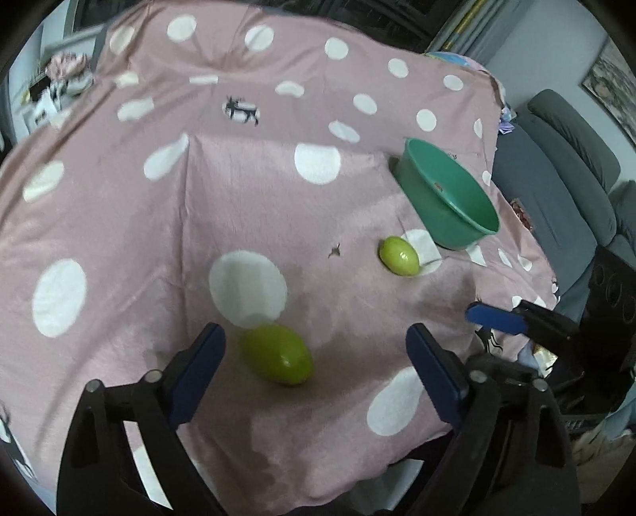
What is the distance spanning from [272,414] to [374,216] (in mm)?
242

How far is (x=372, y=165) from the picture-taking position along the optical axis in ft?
1.09

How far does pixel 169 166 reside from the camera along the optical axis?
0.677ft

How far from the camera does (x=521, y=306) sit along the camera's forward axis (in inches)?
6.22

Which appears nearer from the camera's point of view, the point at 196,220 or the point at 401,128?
the point at 196,220

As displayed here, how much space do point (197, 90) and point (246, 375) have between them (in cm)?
47.2

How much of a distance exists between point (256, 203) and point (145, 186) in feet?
0.41

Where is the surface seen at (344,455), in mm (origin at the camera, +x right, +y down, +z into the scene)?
(20, 148, 140)

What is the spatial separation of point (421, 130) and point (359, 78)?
9.02 inches

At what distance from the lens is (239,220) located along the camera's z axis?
0.23m

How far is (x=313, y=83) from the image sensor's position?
0.48m

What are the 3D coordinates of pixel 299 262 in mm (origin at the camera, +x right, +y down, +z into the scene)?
(-18, 2, 228)

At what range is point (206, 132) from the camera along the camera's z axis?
0.24 m

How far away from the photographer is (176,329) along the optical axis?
13.1 cm

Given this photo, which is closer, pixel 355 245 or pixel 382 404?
pixel 382 404

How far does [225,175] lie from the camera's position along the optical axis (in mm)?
238

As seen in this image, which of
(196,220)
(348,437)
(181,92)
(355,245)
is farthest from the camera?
(181,92)
